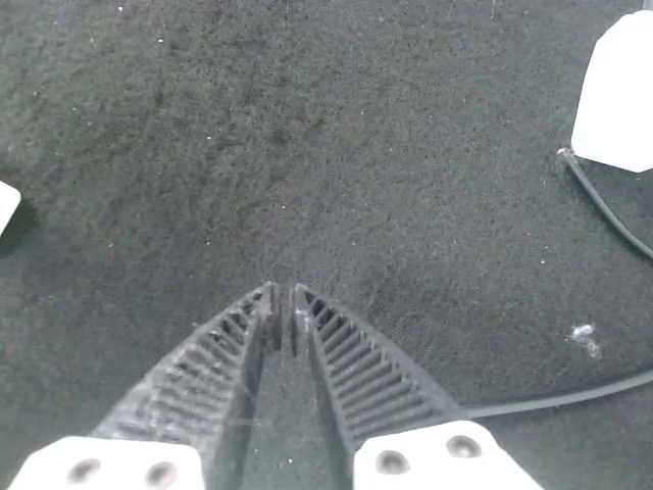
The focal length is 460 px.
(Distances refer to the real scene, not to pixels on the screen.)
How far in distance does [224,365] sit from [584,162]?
0.491ft

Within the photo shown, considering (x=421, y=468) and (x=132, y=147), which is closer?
(x=421, y=468)

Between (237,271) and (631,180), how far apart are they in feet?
0.48

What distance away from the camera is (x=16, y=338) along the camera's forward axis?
6.62 inches

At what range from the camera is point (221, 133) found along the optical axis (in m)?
0.18

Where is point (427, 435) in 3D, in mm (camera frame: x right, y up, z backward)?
(18, -33, -78)

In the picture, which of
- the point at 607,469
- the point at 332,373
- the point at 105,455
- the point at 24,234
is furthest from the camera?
the point at 24,234

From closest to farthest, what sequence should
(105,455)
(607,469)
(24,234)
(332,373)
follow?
(105,455) → (332,373) → (607,469) → (24,234)

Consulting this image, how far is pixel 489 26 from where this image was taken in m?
0.18

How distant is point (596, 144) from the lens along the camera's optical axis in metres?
0.17

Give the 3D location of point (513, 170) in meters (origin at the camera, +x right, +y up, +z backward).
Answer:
(0.071, 0.025, -0.172)

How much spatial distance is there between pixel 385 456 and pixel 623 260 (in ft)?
0.44

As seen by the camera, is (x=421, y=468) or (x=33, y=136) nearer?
(x=421, y=468)

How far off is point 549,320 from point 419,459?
0.359ft

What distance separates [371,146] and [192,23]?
0.09 metres

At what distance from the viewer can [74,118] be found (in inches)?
7.14

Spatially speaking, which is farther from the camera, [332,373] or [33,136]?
[33,136]

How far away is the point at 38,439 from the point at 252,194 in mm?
114

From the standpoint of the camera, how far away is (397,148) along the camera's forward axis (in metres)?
0.17

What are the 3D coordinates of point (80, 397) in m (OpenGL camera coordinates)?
(-0.085, -0.056, -0.164)

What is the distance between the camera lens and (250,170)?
6.91 inches

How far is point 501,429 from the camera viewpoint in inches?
6.15

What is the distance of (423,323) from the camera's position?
0.16 m
